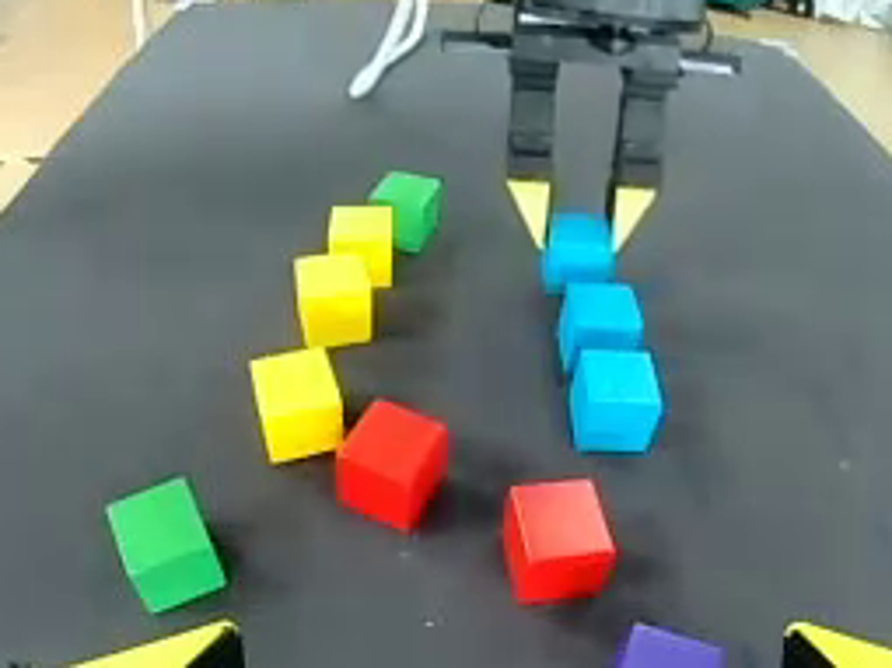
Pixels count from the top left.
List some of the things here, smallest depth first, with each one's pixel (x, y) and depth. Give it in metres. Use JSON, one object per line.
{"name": "green cube", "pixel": [166, 550], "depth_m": 0.206}
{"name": "red cube", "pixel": [557, 543], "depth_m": 0.233}
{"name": "red cube", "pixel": [393, 459], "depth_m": 0.248}
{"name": "yellow cube", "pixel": [299, 400], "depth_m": 0.260}
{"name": "yellow cube", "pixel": [334, 292], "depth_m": 0.307}
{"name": "yellow cube", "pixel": [365, 232], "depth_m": 0.340}
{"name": "green cube", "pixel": [414, 197], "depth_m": 0.371}

